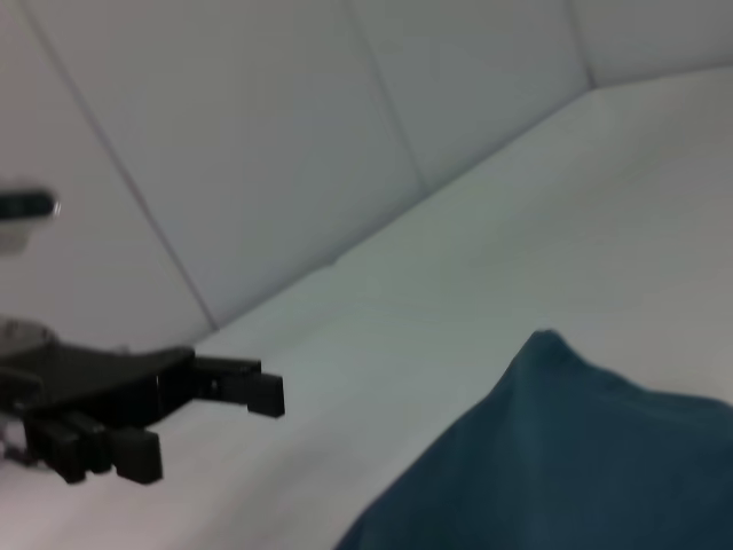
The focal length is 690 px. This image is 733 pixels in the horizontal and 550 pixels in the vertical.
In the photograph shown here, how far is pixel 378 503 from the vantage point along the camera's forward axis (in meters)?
0.447

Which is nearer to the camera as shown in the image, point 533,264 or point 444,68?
point 533,264

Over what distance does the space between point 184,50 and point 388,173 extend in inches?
13.25

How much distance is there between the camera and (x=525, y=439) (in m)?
0.448

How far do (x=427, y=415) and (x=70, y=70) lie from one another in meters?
0.588

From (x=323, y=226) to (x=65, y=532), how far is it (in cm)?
53.1

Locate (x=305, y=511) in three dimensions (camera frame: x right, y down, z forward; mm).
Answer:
(-47, 161, 480)

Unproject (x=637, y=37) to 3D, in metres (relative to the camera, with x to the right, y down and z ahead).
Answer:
(0.407, -0.372, 1.081)

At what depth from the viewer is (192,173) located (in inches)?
35.23

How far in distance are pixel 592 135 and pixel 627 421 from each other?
2.120ft

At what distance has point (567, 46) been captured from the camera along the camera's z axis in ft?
3.831

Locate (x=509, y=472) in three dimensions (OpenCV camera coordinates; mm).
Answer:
(83, 119, 426)

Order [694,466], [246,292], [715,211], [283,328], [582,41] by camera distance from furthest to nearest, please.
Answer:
1. [582,41]
2. [246,292]
3. [283,328]
4. [715,211]
5. [694,466]

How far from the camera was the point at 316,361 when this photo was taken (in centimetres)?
70.1

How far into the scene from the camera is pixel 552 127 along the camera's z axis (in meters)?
1.108

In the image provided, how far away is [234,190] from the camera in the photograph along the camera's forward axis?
3.037ft

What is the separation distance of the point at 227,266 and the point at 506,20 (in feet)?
1.928

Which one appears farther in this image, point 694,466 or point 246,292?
point 246,292

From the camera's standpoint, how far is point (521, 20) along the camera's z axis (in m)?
1.114

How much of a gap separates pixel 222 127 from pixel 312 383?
0.406 meters

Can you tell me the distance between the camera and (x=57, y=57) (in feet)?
2.599

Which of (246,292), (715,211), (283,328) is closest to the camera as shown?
(715,211)
